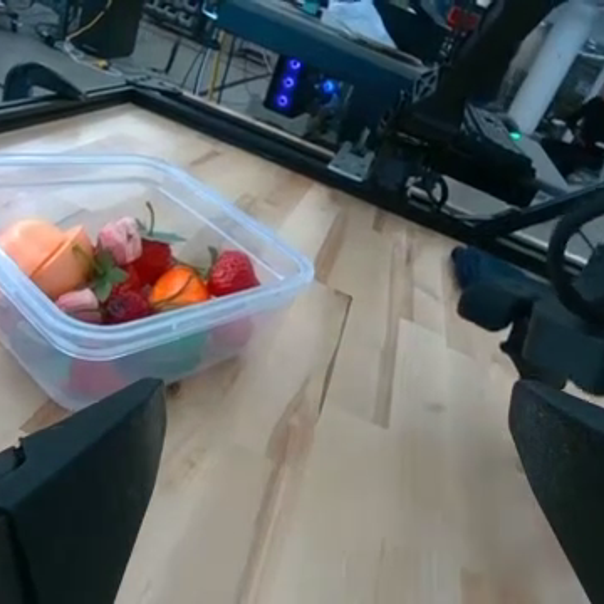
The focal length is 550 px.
Tell me whether the pink-orange fruit at (46, 252) sits left of the fingers.
Yep

